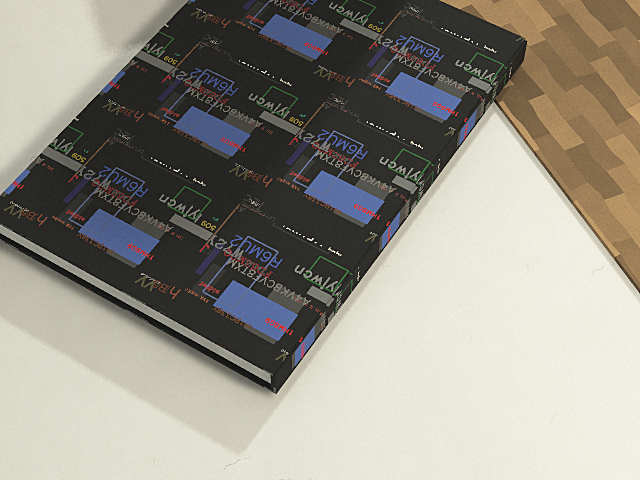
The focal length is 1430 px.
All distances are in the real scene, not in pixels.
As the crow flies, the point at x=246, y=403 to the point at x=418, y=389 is fifty-eight millimetres.
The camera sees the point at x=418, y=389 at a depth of four hundred eighty-one millimetres.
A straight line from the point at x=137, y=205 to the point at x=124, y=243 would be seventeen millimetres long.
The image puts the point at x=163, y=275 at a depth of four hundred ninety millimetres.
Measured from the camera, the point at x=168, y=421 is four hundred seventy-three millimetres away.
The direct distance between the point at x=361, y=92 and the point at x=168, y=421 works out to one hundred forty-nine millimetres.
